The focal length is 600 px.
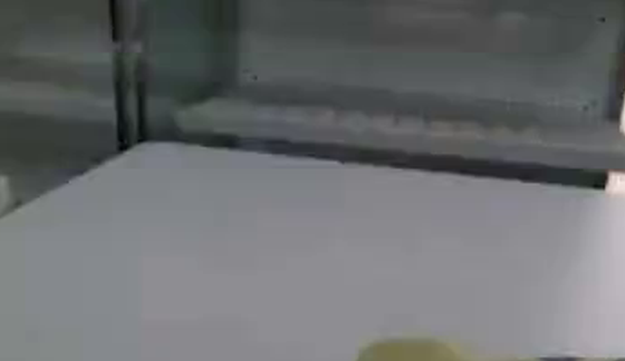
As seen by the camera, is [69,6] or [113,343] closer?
[113,343]

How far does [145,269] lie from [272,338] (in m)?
0.12

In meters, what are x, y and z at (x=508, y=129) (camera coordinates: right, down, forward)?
(0.388, -0.099, 1.178)

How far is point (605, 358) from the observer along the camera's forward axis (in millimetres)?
314

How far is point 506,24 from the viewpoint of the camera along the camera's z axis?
1.37 meters

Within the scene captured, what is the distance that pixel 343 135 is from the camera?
114.0 cm

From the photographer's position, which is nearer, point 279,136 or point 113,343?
point 113,343

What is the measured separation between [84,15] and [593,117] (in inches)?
48.40

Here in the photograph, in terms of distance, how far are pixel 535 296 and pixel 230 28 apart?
1.21m

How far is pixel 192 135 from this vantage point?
129.9 cm

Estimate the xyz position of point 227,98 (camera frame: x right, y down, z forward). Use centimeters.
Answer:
(-17.9, -17.1, 131.9)

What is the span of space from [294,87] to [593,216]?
97.9 centimetres

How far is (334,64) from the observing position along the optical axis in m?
1.46

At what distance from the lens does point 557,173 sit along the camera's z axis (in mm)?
1387

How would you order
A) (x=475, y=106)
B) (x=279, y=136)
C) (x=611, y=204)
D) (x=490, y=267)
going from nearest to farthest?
(x=490, y=267)
(x=611, y=204)
(x=279, y=136)
(x=475, y=106)

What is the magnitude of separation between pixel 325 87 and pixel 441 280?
3.544 ft

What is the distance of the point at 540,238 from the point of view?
1.567ft

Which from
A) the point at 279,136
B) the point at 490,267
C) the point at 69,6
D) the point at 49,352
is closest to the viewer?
the point at 49,352

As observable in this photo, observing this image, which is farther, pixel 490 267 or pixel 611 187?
pixel 611 187

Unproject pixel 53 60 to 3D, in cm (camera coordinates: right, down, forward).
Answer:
(-64.1, -29.2, 156.3)

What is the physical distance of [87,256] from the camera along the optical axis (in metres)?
0.41

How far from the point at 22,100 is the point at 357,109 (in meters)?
0.67

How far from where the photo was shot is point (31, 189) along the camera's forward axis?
1645mm
